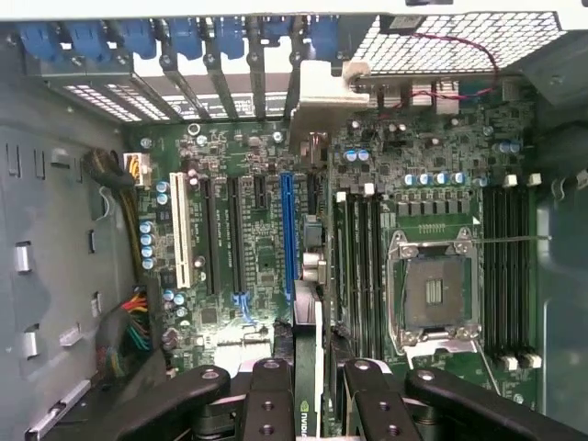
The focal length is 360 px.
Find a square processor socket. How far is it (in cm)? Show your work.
Location: (434, 305)
Opposite edges: (434, 327), (435, 259)
Size in the image = sqrt((435 - 434)^2 + (327 - 259)^2) = 68 px
Real size: about 5.7 cm
Depth = focal length * real size / size in the image = 360 * 5.7 / 68 = 30.2 cm
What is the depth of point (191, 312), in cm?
28.3
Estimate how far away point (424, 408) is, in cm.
9.3
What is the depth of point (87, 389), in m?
0.199
